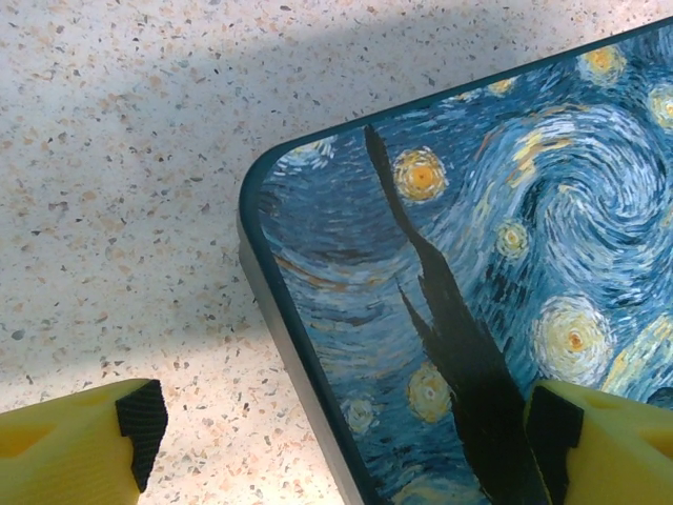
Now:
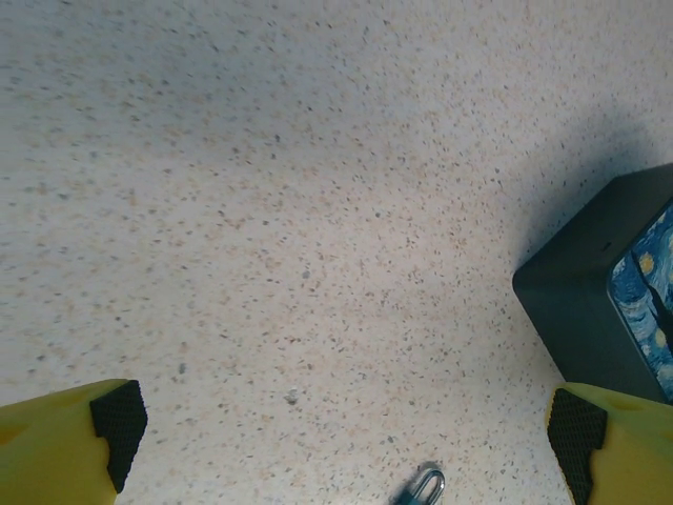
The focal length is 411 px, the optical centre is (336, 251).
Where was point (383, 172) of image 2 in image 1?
[15, 244]
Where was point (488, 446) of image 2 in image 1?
out of view
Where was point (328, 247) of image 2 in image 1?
out of view
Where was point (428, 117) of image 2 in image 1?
[112, 107]
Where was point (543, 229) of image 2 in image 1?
hidden
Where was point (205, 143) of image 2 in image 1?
out of view
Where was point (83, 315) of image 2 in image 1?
out of view
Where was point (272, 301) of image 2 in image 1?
out of view
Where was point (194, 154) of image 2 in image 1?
out of view
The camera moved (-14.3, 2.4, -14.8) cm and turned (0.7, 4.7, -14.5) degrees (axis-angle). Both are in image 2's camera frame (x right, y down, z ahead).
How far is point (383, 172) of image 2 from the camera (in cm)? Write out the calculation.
Match in image 1: (15, 244)
Lens distortion: small
Without the rotation = (15, 244) rotated by (-0.7, -4.7, 14.5) degrees = (-30, 158)
Shift in x = -30 - 383 = -413 px
Pixels from centre = -30 - 336 = -366 px
Depth = (focal length * move right - pixels from centre * move ahead) / shift = (411 * (-14.3) - (-366) * (-14.8)) / (-413) = (-5877.3 - 5416.8) / (-413) = -11294.1 / (-413) = 27.3 cm
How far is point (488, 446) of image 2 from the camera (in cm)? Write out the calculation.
Match in image 1: out of view, so can't triangulate
Depth ≈ 28.6 cm
